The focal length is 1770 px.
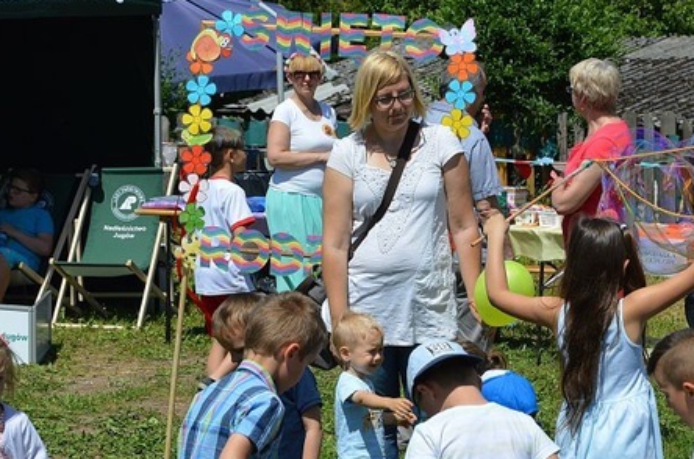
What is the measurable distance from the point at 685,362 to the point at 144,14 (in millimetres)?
9151

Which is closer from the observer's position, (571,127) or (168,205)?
(168,205)

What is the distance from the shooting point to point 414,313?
6.21 metres

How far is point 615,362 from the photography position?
17.1ft

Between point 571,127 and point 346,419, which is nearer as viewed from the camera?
point 346,419

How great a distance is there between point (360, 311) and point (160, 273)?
7.14 m

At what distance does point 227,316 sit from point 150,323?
6.83 m

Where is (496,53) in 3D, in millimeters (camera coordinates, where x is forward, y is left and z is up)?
(19702, -1660, 1956)

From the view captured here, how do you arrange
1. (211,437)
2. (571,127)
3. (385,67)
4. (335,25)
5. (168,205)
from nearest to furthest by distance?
(211,437)
(385,67)
(335,25)
(168,205)
(571,127)

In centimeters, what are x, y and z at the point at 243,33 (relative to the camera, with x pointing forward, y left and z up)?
(866, 50, 95)

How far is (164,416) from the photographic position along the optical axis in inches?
374

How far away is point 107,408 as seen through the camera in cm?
978

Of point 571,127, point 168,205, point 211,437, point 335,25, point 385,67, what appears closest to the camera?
point 211,437

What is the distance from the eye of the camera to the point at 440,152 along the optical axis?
6.28 m

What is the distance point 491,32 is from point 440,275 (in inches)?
536

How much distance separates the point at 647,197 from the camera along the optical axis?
728 centimetres

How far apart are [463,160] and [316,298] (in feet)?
10.1

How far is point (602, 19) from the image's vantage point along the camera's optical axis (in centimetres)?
2207

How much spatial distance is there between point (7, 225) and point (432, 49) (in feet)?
17.8

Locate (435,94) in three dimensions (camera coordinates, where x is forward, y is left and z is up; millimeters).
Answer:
(18725, -933, 1428)

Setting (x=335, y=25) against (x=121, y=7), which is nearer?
(x=335, y=25)

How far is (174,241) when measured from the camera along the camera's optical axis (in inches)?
540

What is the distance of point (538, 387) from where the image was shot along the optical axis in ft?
32.5
